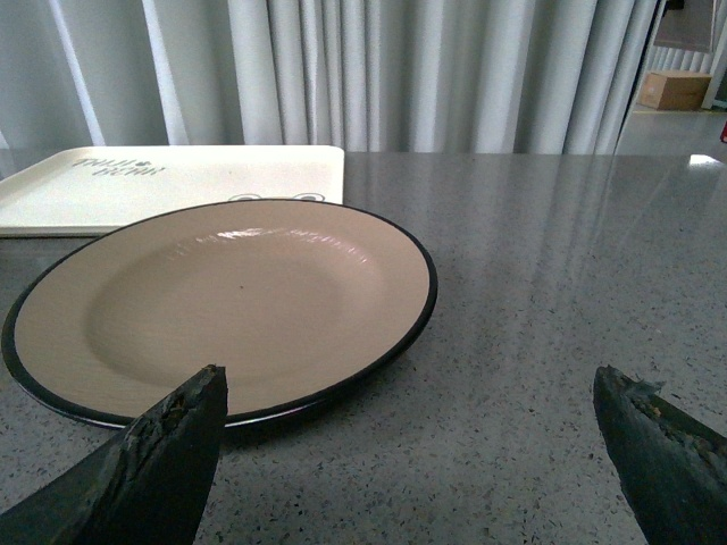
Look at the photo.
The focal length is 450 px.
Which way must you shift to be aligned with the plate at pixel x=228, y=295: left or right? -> Left.
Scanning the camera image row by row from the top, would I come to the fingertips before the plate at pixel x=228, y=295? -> No.
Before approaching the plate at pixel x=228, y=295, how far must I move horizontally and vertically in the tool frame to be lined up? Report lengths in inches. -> Left 3.9 inches / down 3.6 inches.
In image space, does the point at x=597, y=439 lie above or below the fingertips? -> Below.
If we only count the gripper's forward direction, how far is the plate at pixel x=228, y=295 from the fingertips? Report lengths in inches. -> 7.0 inches.
